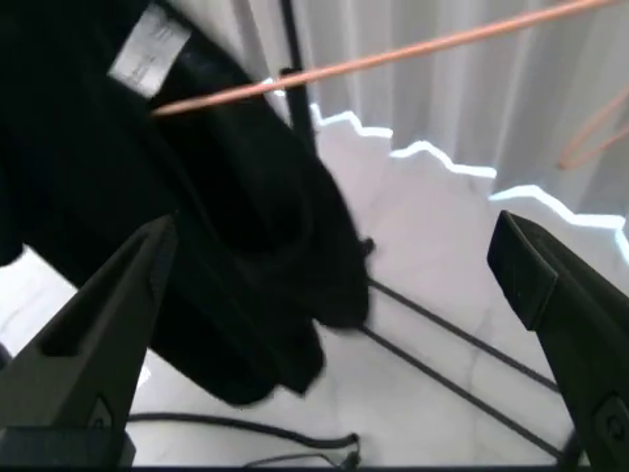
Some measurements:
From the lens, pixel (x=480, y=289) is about 1230 millimetres away.
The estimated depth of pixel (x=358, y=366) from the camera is 1156 millimetres.
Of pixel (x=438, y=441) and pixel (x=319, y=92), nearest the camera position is pixel (x=438, y=441).
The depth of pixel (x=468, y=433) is 1019 millimetres.
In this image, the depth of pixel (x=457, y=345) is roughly 1144 millimetres.
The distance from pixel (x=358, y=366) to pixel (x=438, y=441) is 263 millimetres.
